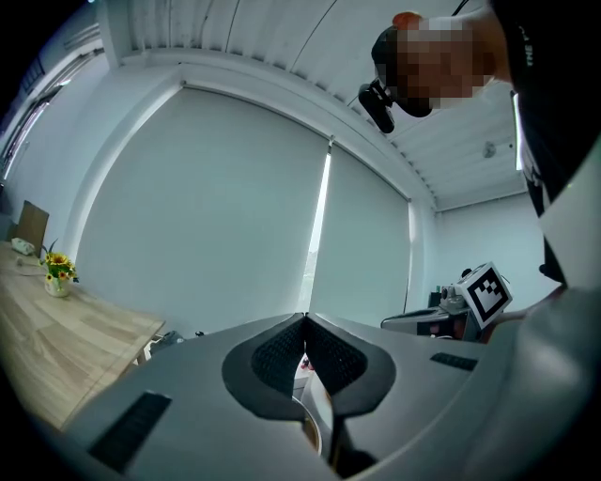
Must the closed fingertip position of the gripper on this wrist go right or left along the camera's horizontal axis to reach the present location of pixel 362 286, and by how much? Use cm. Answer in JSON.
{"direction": "right", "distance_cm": 57.8}

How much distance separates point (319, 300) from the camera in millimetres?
1073

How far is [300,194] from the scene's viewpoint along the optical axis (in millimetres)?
1140

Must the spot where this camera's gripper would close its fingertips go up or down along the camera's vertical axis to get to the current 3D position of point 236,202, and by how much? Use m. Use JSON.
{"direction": "up", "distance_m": 0.319}

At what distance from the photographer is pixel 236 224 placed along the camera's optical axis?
0.889 m

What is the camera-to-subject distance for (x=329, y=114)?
116.4cm

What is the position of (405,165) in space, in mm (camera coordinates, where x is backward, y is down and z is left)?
(-1582, -1050, -1427)

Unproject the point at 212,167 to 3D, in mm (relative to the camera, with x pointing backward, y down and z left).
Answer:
(-839, -521, 634)

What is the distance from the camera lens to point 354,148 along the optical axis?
4.734 ft

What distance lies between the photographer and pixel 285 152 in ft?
3.690

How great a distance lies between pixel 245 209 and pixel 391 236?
1.695 m

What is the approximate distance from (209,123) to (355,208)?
5.068 ft

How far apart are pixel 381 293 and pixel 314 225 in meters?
1.121

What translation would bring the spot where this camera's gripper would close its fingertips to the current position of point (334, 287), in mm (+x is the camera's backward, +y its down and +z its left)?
(-1042, 335, -265)

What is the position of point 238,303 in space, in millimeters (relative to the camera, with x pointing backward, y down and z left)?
(-840, 411, 415)

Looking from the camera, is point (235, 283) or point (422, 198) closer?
point (235, 283)

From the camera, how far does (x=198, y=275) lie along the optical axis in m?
0.745

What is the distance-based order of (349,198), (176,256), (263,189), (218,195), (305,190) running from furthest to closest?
(349,198) → (305,190) → (263,189) → (218,195) → (176,256)

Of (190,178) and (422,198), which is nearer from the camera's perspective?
(190,178)

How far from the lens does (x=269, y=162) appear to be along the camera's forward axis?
41.08 inches

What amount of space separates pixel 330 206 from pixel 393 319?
3.769ft

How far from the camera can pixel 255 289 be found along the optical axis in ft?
2.970

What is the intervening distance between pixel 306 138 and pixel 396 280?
6.526 feet

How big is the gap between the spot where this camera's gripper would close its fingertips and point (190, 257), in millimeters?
932

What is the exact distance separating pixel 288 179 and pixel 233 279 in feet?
2.832

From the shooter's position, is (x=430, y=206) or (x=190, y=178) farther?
(x=430, y=206)

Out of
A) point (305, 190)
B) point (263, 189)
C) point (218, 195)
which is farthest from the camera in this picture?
point (305, 190)
